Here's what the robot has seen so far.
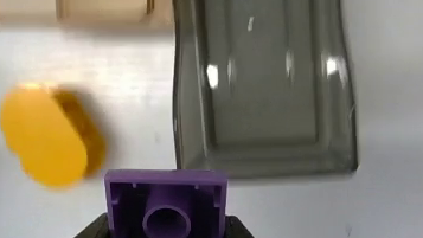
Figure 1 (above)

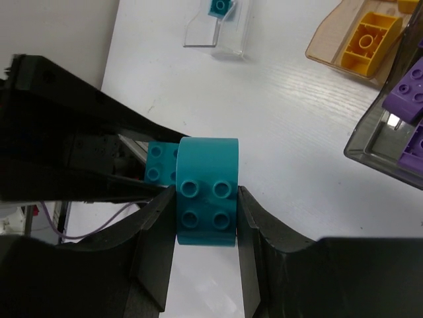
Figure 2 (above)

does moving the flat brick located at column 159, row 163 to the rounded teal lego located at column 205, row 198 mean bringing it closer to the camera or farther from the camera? closer
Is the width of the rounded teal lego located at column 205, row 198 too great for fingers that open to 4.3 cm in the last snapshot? no
